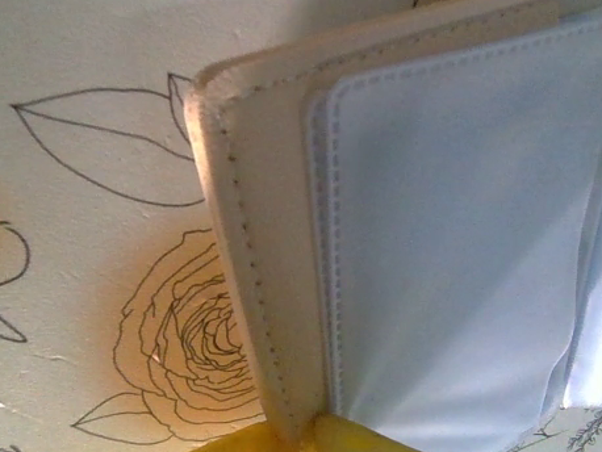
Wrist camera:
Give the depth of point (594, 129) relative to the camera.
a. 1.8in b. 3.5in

b

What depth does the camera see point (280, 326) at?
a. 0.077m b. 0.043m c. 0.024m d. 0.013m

a

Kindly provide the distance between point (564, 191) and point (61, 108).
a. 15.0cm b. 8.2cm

b

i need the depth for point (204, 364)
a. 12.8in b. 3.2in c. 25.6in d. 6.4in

b

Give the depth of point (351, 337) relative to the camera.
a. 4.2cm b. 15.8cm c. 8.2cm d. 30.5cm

c

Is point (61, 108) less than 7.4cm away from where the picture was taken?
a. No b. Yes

b

